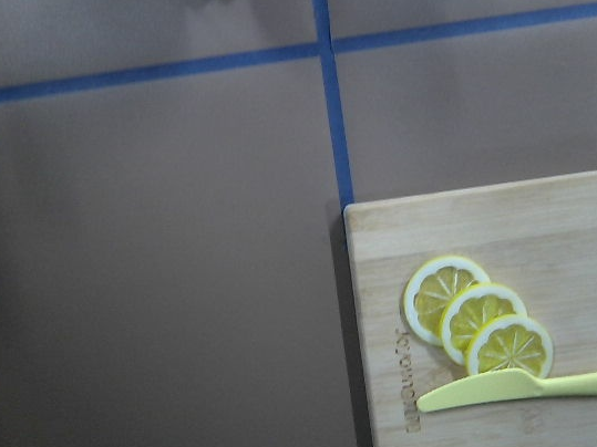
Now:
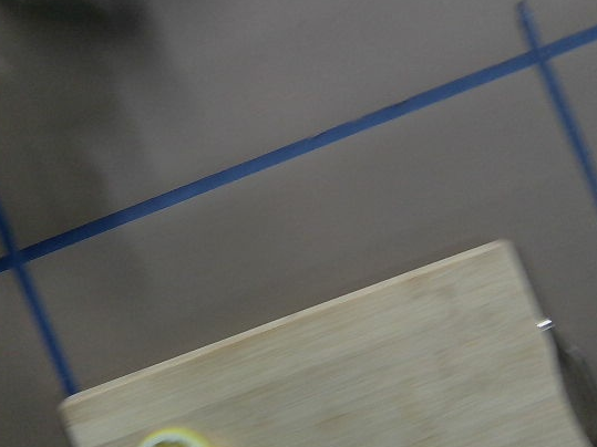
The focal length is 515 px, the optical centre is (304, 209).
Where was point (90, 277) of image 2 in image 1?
[399, 85]
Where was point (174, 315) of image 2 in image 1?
[477, 146]
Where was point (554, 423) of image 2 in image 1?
out of view
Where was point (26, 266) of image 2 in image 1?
[333, 57]
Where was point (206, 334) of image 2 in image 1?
[504, 173]
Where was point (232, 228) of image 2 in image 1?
[558, 71]
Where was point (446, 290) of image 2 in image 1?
out of view
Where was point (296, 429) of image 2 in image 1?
[582, 284]
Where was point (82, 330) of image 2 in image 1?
[377, 139]
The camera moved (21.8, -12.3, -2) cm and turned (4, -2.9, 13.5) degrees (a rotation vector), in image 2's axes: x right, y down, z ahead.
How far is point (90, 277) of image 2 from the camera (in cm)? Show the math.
Match in image 1: (399, 85)
Lens distortion: small
With the camera's turn undone = (399, 85) rotated by (-4, 2.9, -13.5) degrees = (397, 100)
Disparity in x = 397 − 90 = 307 px
Pixels from centre = 397 − 304 = 93 px
Depth = (focal length × move right − pixels from centre × move ahead) / disparity = (515 × 21.8 − 93 × (-2)) / 307 = (11227 − (-186)) / 307 = 11413 / 307 = 37.2 cm
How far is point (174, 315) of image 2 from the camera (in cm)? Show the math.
Match in image 1: (477, 146)
Lens distortion: small
With the camera's turn undone = (477, 146) rotated by (-4, 2.9, -13.5) degrees = (489, 139)
Disparity in x = 489 − 174 = 315 px
Pixels from centre = 489 − 304 = 185 px
Depth = (focal length × move right − pixels from centre × move ahead) / disparity = (515 × 21.8 − 185 × (-2)) / 315 = (11227 − (-370)) / 315 = 11597 / 315 = 36.8 cm
